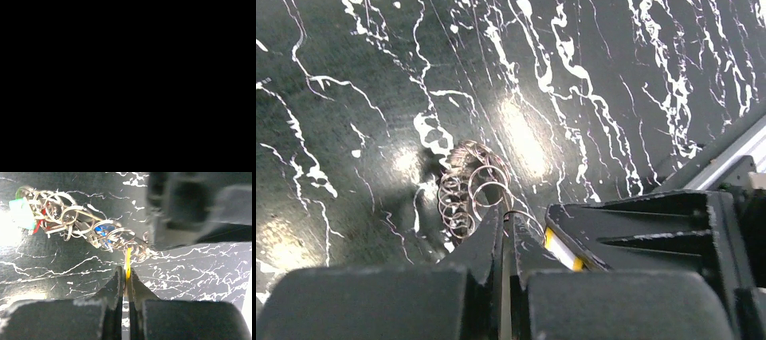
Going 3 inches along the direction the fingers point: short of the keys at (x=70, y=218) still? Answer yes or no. yes
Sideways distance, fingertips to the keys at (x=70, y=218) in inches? 3.0 inches left
